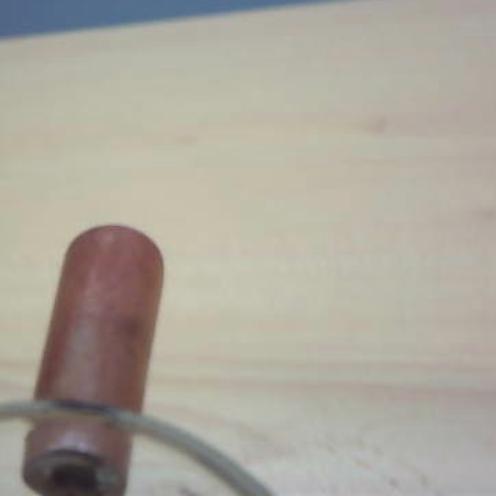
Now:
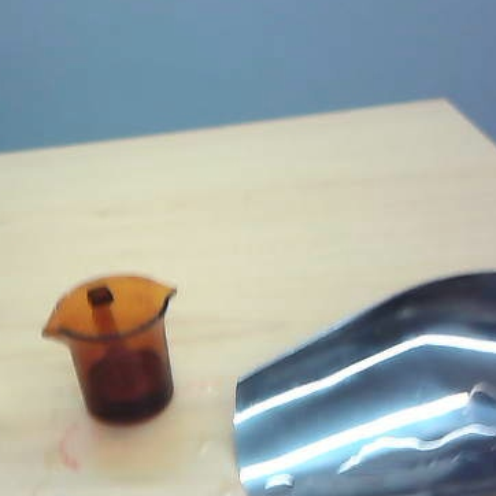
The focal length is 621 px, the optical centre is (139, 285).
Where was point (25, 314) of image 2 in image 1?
[322, 369]
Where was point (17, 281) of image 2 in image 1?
[259, 280]
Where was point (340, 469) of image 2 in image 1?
out of view
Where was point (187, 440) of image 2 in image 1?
out of view
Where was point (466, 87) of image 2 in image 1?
out of view
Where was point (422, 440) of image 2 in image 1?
out of view
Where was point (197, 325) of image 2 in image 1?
out of view
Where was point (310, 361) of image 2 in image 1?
out of view
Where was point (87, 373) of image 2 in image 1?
out of view
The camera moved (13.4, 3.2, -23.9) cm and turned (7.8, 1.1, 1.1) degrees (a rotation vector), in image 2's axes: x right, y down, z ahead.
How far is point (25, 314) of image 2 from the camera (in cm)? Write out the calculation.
Match in image 1: (322, 369)
Lens distortion: small
Corrected for the turn = (322, 369) rotated by (-7.8, -1.1, -1.1) degrees = (316, 453)
Disparity in x = 316 − 25 = 291 px
Pixels from centre = 316 − 139 = 177 px
Depth = (focal length × move right − pixels from centre × move ahead) ÷ disparity = (621 × 13.4 − 177 × (-23.9)) ÷ 291 = (8321.4 − (-4230.3)) ÷ 291 = 12551.7 ÷ 291 = 43.1 cm
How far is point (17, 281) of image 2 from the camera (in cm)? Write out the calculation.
Match in image 1: (259, 280)
Lens distortion: small
Corrected for the turn = (259, 280) rotated by (-7.8, -1.1, -1.1) degrees = (248, 363)
Disparity in x = 248 − 17 = 231 px
Pixels from centre = 248 − 139 = 109 px
Depth = (focal length × move right − pixels from centre × move ahead) ÷ disparity = (621 × 13.4 − 109 × (-23.9)) ÷ 231 = (8321.4 − (-2605.1)) ÷ 231 = 10926.5 ÷ 231 = 47.3 cm
